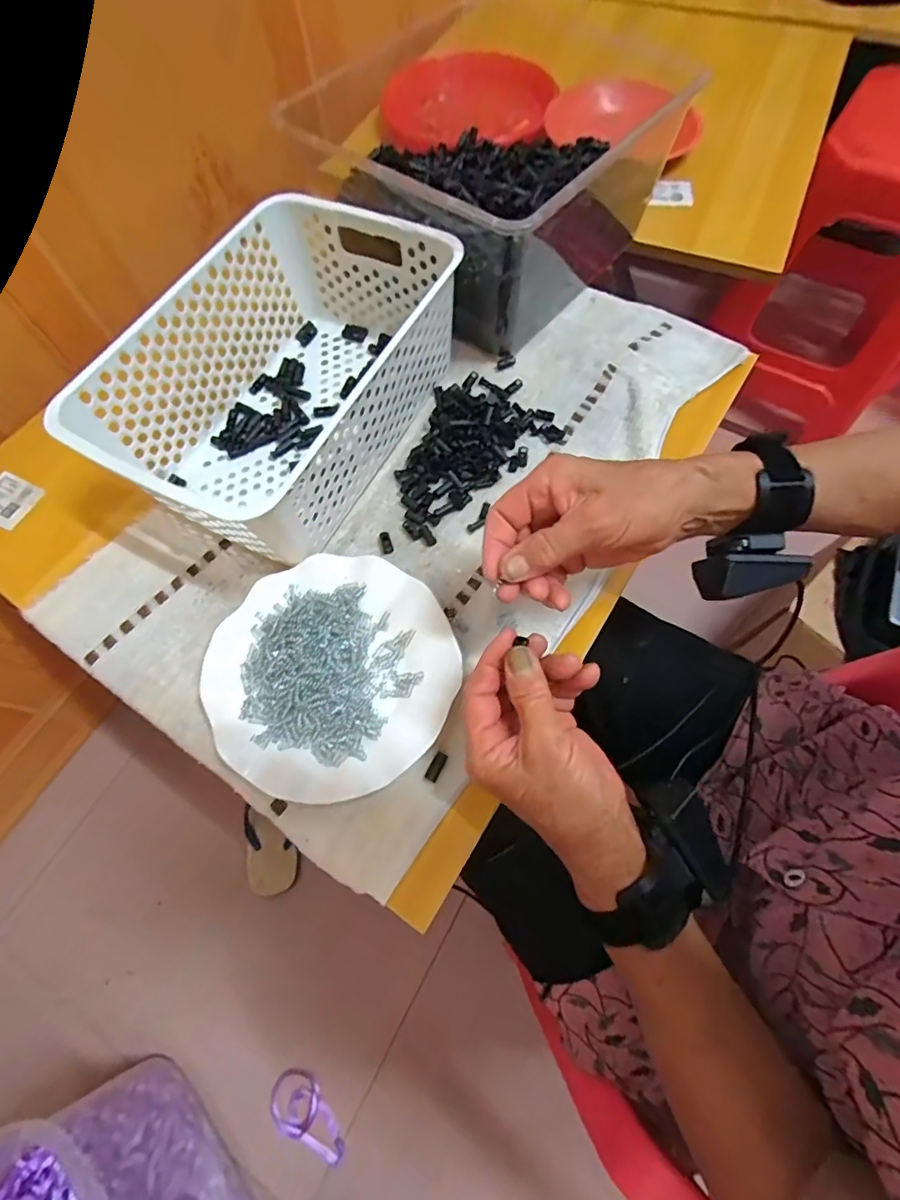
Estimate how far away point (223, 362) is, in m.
0.385
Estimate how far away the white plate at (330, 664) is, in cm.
38.3
